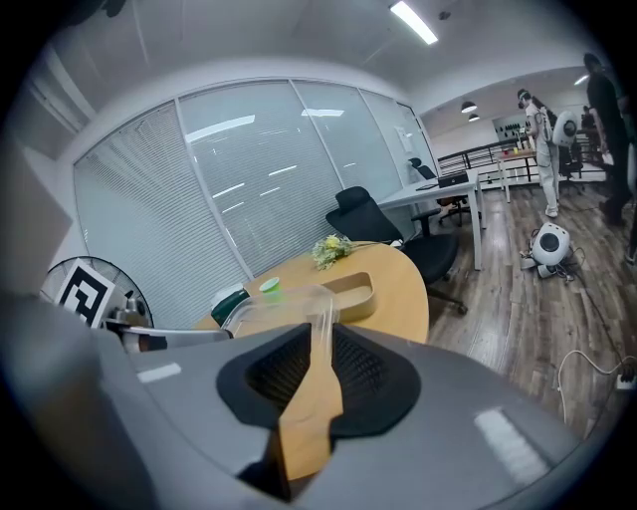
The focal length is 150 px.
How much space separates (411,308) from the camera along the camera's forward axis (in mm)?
246

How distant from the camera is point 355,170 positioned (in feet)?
4.737

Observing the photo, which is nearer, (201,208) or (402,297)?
(402,297)

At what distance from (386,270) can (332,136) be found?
59.60 inches

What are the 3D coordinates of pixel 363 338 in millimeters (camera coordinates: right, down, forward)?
(27, 53, 84)

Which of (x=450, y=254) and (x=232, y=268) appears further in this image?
(x=232, y=268)

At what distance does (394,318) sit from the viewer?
0.246 metres

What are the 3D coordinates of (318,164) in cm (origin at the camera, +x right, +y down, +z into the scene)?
(-1.7, -78.4, 123.7)

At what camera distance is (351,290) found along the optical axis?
373 mm

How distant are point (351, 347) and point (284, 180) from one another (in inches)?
48.42

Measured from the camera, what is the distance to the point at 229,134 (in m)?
0.865

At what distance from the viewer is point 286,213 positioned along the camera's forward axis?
3.684 feet

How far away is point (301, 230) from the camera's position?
1184 millimetres

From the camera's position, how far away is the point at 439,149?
8.710 feet

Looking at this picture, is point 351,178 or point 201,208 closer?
point 201,208

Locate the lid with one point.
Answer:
[284,299]

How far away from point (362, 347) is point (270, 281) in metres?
0.468

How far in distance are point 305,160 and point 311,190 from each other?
0.275m
